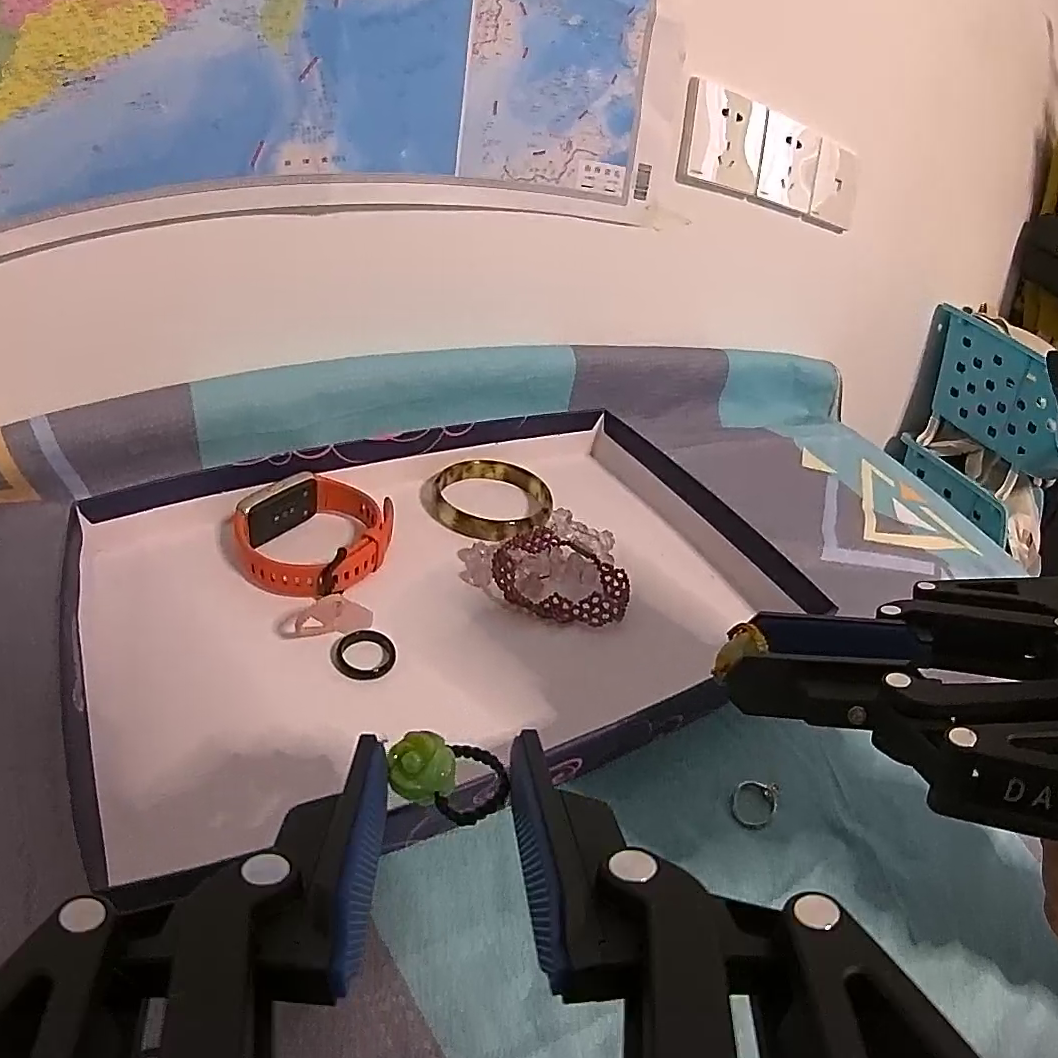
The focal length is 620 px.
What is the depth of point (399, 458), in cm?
30.9
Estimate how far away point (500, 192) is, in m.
0.32
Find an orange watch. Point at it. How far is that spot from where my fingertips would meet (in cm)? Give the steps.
Where the fingertips would meet: at (443, 754), depth ≈ 13.1 cm
Orange watch: at (282, 506), depth ≈ 27.1 cm
Ahead = object depth − fingertip depth = 27.1 − 13.1 = 14.0 cm
Right of the fingertips ≈ -7.3 cm
Down from the fingertips ≈ -7.5 cm
Straight-line distance = √(ahead² + right² + down²) = √(14.0² + (-7.3)² + (-7.5)²) = 17.5 cm
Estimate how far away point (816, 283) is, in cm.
47.1
